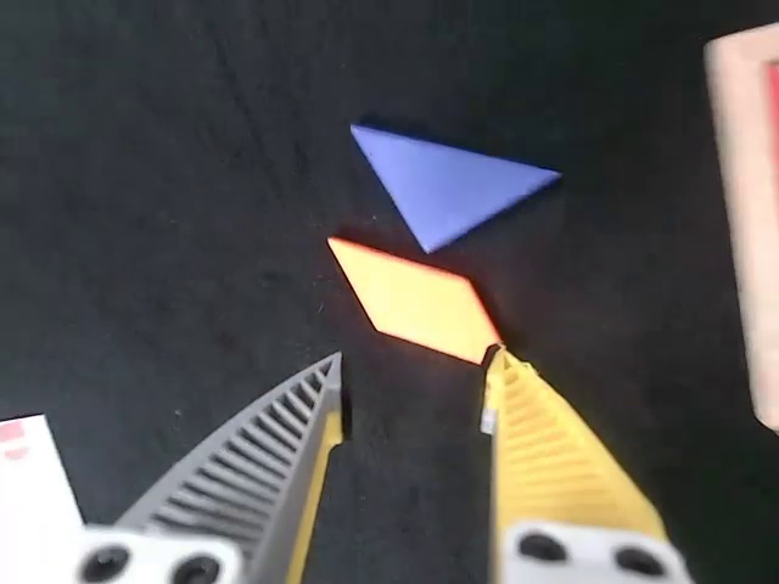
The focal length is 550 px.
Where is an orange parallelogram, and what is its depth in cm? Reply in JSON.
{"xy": [420, 303], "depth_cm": 18.5}
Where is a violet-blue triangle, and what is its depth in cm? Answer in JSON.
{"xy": [450, 183], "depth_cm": 17.6}
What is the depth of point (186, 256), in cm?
20.2
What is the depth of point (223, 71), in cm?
18.7
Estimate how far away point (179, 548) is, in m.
0.07
